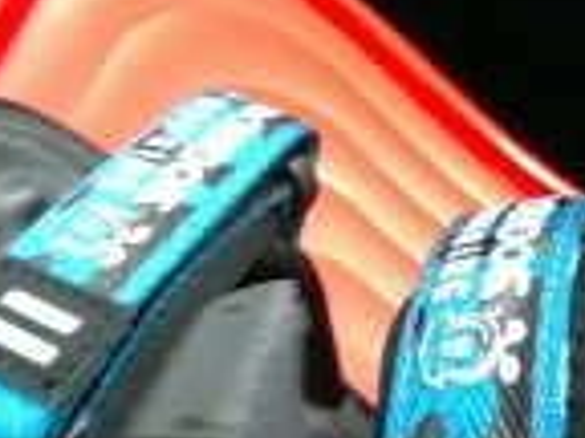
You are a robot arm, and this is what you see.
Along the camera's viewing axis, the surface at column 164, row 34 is 9.6 in out.
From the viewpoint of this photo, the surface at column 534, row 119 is 55.6 in away.
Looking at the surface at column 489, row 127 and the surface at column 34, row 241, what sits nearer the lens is the surface at column 34, row 241.
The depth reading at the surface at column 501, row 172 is 10.4 in.
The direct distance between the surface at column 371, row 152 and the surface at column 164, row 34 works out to 2.5 in.
